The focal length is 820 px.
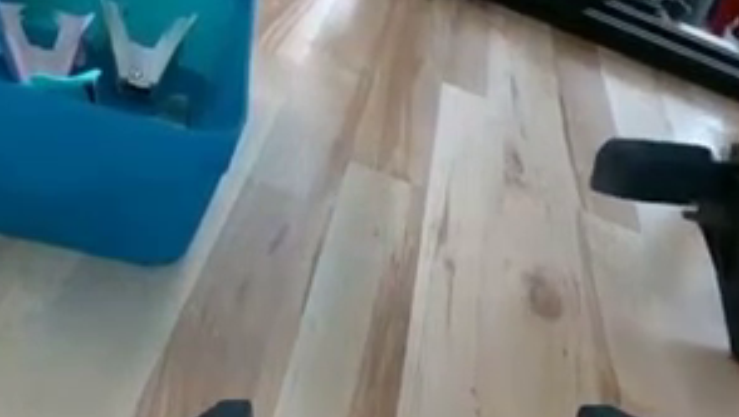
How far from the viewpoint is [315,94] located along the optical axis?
1.587 ft

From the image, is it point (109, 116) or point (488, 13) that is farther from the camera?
point (488, 13)

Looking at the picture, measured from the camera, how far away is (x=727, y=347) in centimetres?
41.8

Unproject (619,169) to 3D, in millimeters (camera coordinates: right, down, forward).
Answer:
(113, -17, 378)

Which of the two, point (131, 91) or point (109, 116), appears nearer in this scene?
point (109, 116)

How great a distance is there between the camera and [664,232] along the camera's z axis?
50.0 cm

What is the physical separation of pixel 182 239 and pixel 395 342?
0.095 meters

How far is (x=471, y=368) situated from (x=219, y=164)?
0.438 feet

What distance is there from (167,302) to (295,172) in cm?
12.3

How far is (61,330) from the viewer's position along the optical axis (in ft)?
0.901

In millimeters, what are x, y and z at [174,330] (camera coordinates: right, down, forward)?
(-71, 45, 293)

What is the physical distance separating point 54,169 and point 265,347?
0.322 feet

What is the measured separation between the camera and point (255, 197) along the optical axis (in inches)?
14.96

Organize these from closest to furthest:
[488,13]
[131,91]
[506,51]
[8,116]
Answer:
[8,116], [131,91], [506,51], [488,13]

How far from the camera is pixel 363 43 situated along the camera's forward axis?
56.8cm

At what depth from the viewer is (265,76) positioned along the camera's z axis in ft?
1.573

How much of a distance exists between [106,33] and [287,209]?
128 millimetres

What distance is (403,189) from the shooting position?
1.413 ft

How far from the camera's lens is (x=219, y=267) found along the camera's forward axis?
0.331 metres

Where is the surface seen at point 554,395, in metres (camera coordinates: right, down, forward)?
(0.078, 0.079, 0.339)

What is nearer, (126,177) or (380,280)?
(126,177)

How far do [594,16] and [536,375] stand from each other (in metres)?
0.486

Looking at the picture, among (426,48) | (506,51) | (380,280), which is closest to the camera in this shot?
(380,280)
